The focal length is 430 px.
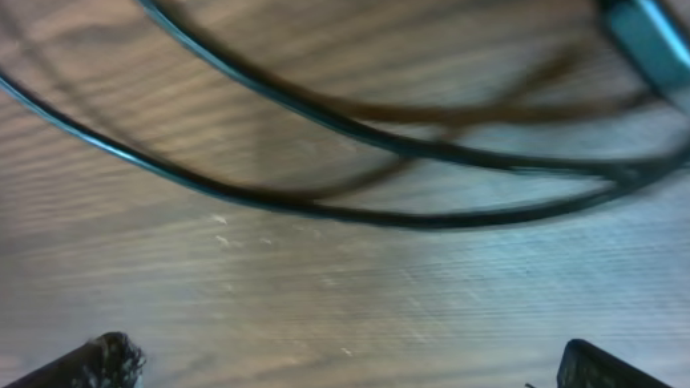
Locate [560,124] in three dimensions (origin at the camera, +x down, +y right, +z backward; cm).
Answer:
(-1.8, 5.5, -11.0)

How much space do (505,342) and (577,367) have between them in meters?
0.073

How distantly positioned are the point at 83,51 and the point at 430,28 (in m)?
0.114

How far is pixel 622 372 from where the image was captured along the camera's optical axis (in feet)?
0.246

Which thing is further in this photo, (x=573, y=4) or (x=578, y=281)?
(x=578, y=281)

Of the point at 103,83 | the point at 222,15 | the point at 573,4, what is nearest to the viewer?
the point at 573,4

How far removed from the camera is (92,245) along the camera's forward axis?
0.671ft

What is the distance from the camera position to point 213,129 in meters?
0.145

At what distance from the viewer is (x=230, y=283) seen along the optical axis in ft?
0.618

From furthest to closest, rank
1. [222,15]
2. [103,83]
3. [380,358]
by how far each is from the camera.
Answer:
1. [380,358]
2. [103,83]
3. [222,15]

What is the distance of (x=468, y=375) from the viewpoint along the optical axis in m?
0.174

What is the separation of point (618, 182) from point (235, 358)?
190mm

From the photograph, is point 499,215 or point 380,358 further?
point 380,358

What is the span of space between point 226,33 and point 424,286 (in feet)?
0.345

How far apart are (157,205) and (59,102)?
0.166 ft

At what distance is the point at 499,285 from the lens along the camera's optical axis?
14.4 cm

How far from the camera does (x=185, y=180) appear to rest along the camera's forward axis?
0.532 ft

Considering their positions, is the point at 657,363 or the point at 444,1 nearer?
the point at 444,1

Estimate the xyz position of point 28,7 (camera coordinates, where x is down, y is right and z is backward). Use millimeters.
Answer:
(-61, -103, -141)

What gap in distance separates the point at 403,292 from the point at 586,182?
7.4cm

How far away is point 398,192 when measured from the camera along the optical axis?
136 mm

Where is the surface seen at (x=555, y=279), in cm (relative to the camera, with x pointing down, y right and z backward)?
(2.7, 6.7, -13.6)

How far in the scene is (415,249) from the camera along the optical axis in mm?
146
